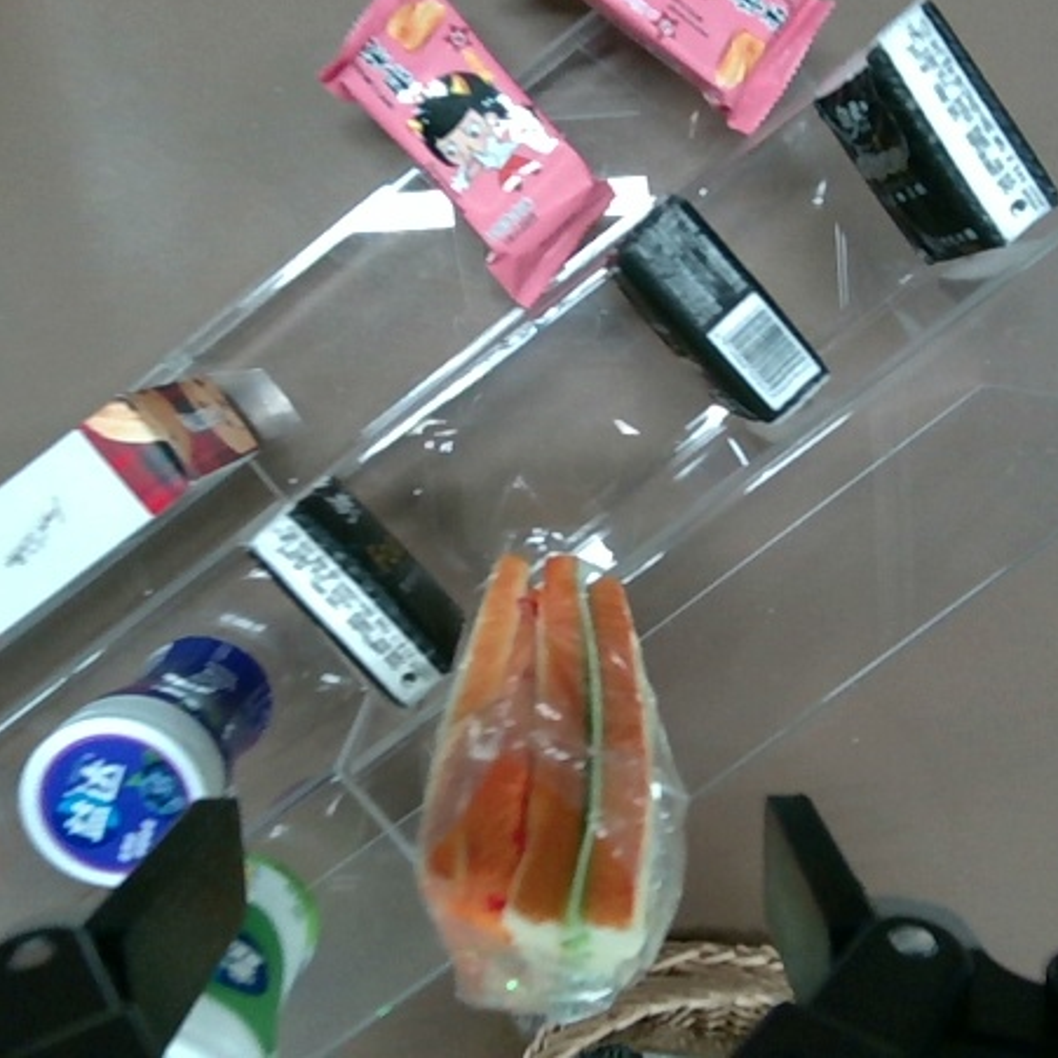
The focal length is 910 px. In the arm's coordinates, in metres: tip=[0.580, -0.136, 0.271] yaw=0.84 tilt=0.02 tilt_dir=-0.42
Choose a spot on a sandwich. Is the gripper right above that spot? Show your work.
Sandwich: at (552, 810)
Spot straight below the gripper: (528, 666)
Offset right in the image ≈ 0.006 m
Offset up in the image ≈ -0.020 m
Image right, in the arm's axes = (cos(yaw), sin(yaw)) = (cos(0.84), sin(0.84)) = (0.667, 0.745)
Image up, in the arm's axes = (-sin(yaw), cos(yaw)) = (-0.745, 0.667)
Move = offset right × image right + offset up × image up = 0.006 × (0.667, 0.745) + (-0.020) × (-0.745, 0.667) = (0.019, -0.009) m
New position = tip + move = (0.580, -0.136) + (0.019, -0.009) = (0.599, -0.145) m
Distance to move = √(0.019² + (-0.009)²) = 0.021 m
Lined up (within 0.02 m)? 0.021 ≥ 0.02, so no
